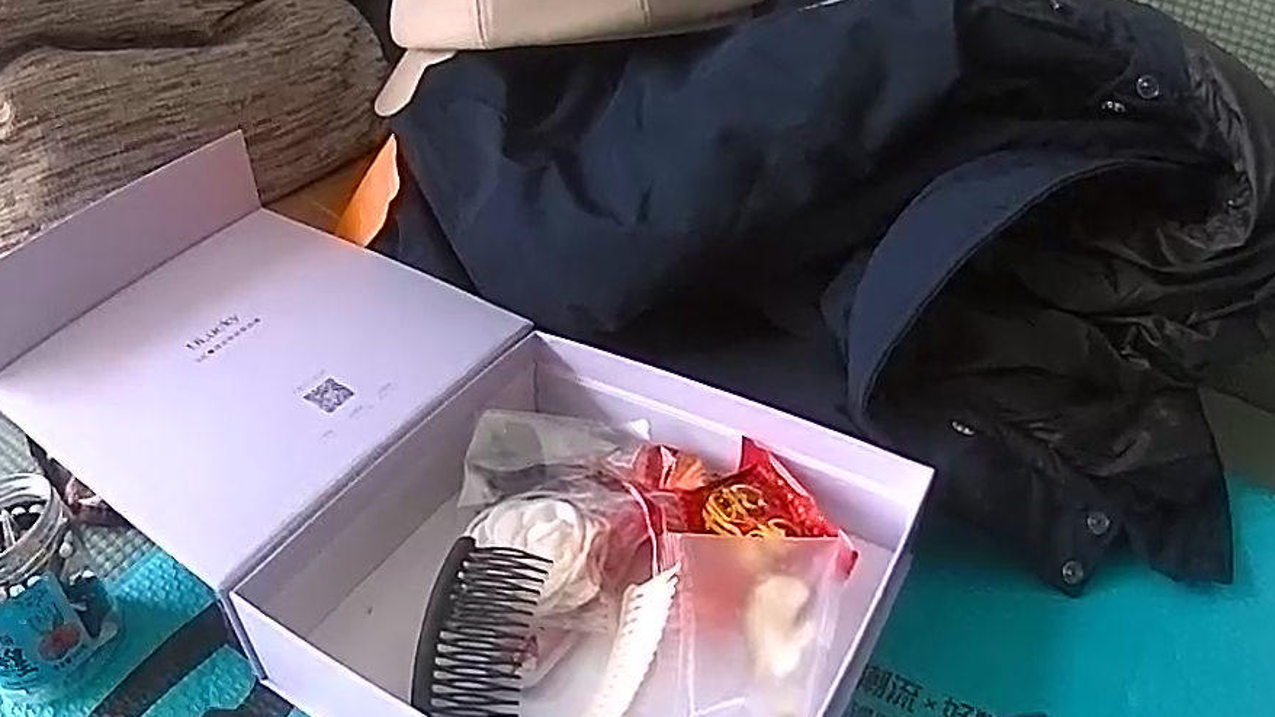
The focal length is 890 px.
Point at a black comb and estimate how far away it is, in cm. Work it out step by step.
Position in the image: (488, 587)
Edge pixels: (421, 625), (526, 649)
Apparent size = √((526 - 421)² + (649 - 625)²) = 108 px
Real size ≈ 4.5 cm
Depth = focal length · real size / apparent size = 890 · 4.5 / 108 = 37.1 cm
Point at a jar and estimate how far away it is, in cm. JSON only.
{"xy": [5, 568], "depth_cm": 31.4}
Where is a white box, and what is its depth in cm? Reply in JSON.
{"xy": [263, 391], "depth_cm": 41.1}
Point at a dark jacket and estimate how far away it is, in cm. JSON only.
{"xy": [964, 206], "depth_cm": 36.3}
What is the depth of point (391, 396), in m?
0.417
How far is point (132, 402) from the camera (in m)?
0.394
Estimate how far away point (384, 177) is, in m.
0.492
